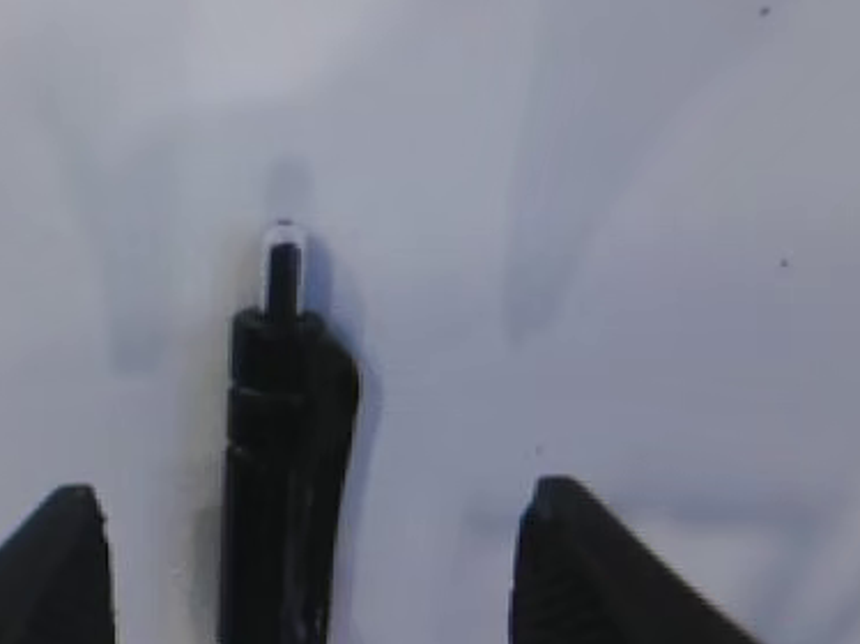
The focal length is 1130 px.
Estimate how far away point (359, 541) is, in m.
0.148
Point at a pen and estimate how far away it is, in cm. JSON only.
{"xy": [293, 378], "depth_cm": 13.2}
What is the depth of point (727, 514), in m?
0.150
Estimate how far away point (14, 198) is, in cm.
13.5
